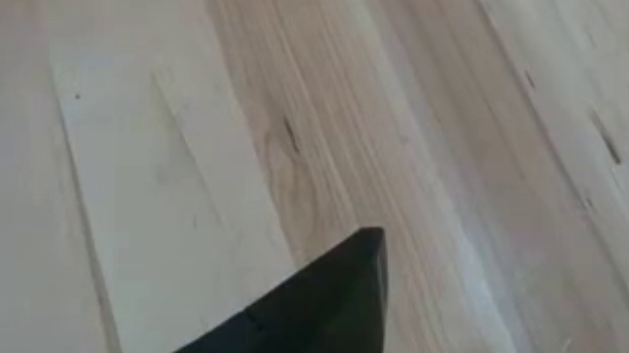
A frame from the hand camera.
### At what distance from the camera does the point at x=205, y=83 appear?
Estimated at 17.8 centimeters.

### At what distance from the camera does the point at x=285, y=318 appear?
Estimated at 7.6 centimeters.

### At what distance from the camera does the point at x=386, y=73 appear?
Estimated at 17.4 centimeters.

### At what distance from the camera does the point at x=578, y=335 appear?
Estimated at 14.8 centimeters.

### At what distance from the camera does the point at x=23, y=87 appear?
Estimated at 18.2 centimeters.

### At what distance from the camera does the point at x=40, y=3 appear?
Estimated at 19.0 centimeters.

